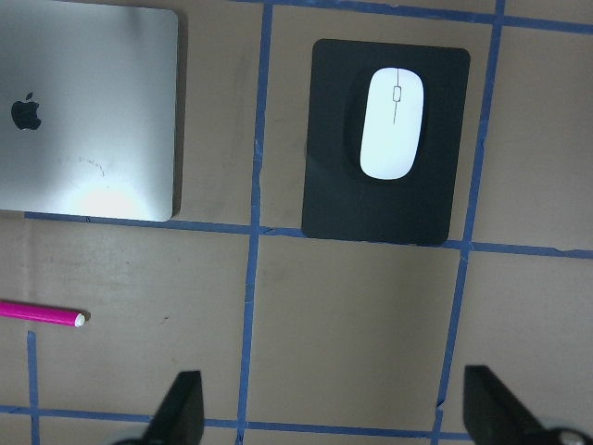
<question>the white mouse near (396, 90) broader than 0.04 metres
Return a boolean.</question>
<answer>true</answer>
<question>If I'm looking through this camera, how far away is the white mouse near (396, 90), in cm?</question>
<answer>43.3</answer>
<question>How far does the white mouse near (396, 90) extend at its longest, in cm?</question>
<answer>11.2</answer>
